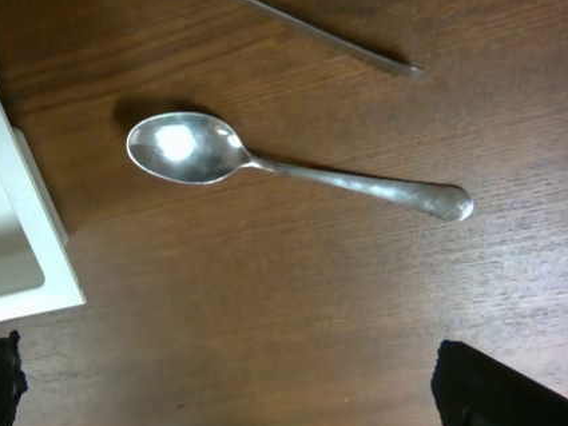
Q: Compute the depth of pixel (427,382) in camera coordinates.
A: Roughly 12.0 inches from the viewpoint.
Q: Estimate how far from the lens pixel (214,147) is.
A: About 9.6 inches from the camera.
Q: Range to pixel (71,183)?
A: Roughly 10.2 inches.
